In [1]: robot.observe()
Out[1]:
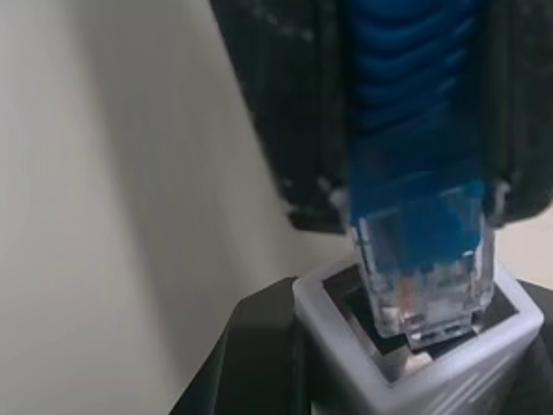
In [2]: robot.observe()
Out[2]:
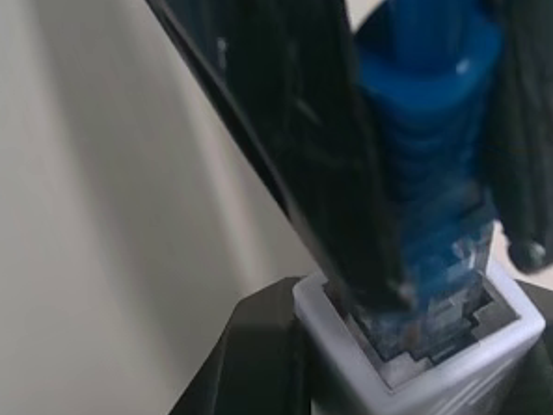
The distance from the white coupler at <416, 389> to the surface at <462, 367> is 0.2 in.
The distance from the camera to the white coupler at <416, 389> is 2.8 in.
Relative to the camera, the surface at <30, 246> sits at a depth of 4.6 in.
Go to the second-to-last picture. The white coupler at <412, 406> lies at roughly 2.8 in from the camera.
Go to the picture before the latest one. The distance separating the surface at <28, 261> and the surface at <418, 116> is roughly 3.2 in.
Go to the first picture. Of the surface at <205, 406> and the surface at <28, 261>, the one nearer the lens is the surface at <205, 406>.
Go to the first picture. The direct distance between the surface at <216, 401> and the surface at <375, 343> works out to 0.7 in.
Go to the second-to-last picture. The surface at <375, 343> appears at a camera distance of 2.9 in.
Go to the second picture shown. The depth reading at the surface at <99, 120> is 5.0 in.
